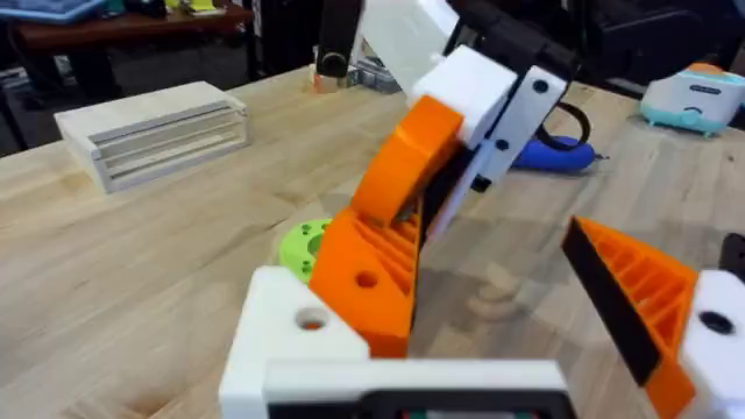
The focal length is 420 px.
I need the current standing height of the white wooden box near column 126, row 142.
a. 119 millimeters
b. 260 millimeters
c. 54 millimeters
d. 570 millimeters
c.
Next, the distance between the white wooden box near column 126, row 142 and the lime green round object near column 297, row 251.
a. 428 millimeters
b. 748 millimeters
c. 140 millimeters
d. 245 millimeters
d.
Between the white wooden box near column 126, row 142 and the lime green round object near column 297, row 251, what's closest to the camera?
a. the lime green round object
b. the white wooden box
a.
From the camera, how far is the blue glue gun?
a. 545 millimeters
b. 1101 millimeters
a.
